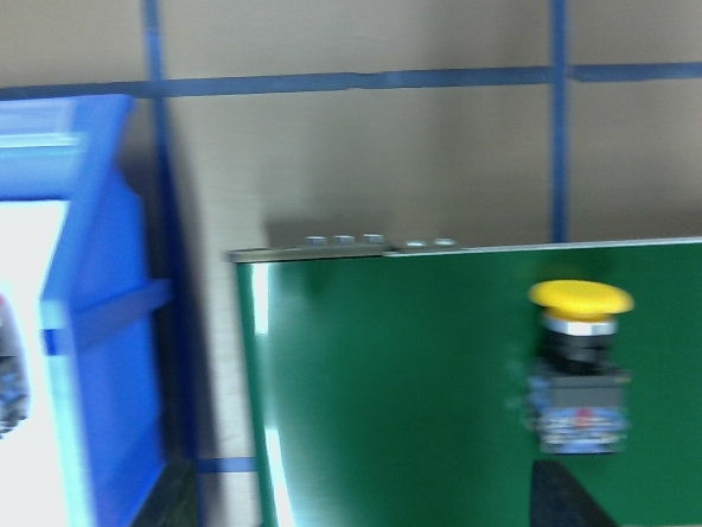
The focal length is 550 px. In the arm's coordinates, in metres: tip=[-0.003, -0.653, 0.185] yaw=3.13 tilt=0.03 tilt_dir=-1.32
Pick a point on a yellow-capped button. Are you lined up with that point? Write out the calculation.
Yellow-capped button: at (574, 300)
Going straight down, the gripper lands at: (354, 367)
Offset right in the image ≈ 0.103 m
Offset up in the image ≈ 0.035 m
Image right, in the arm's axes = (cos(yaw), sin(yaw)) = (cos(3.13), sin(3.13)) = (-1.000, 0.012)
Image up, in the arm's axes = (-sin(yaw), cos(yaw)) = (-0.012, -1.000)
Move = offset right × image right + offset up × image up = 0.103 × (-1.000, 0.012) + 0.035 × (-0.012, -1.000) = (-0.103, -0.034) m
New position = tip + move = (-0.003, -0.653) + (-0.103, -0.034) = (-0.106, -0.687) m
Distance to move = √((-0.103)² + (-0.034)²) = 0.108 m
Lined up (within 0.02 m)? 0.108 ≥ 0.02, so no
